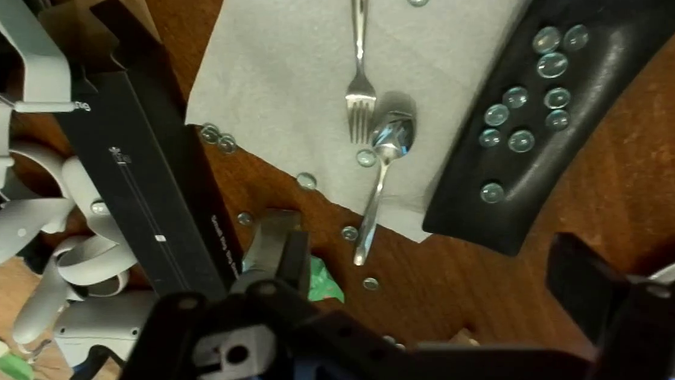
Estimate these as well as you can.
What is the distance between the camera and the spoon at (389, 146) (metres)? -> 0.412
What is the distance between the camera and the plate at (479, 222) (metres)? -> 0.434
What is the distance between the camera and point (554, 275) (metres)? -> 0.157
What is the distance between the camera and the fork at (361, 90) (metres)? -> 0.395
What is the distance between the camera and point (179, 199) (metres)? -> 0.421
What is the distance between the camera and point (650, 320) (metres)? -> 0.094
